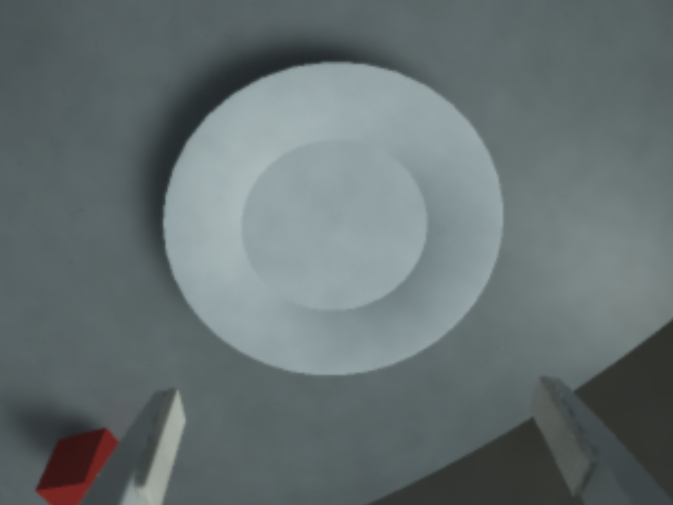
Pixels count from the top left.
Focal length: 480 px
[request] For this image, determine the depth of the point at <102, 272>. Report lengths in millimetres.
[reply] approx. 223 millimetres
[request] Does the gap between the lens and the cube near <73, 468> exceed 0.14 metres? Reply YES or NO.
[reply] YES
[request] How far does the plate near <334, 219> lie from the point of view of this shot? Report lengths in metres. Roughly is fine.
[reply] approx. 0.21 metres
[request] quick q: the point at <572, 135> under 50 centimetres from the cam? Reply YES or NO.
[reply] YES
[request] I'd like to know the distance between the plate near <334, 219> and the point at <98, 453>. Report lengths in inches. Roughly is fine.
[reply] approx. 8 inches
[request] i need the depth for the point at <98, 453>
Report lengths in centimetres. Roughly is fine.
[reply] approx. 25 centimetres
